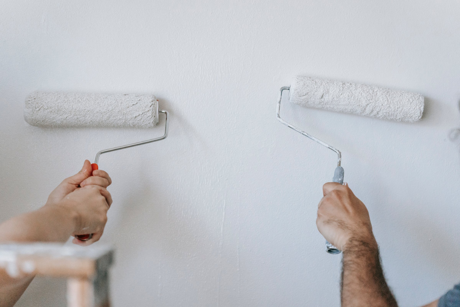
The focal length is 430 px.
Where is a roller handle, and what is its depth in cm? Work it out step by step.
Location: (340, 181)
Opposite edges: (332, 253), (339, 166)
Size in pixels = √((339 - 332)² + (253 - 166)²) = 87 px
Real size ≈ 14.6 cm
Distance from the camera = focal length × real size / size in pixels = 430 × 14.6 / 87 = 72.2 cm
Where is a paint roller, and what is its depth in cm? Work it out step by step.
Location: (351, 105)
Opposite edges: (276, 109), (422, 106)
Size in pixels = √((422 - 276)² + (109 - 106)²) = 146 px
Real size ≈ 24.9 cm
Distance from the camera = focal length × real size / size in pixels = 430 × 24.9 / 146 = 73.3 cm
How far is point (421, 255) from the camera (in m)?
0.803
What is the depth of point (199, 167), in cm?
76.0
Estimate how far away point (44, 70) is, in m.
0.730
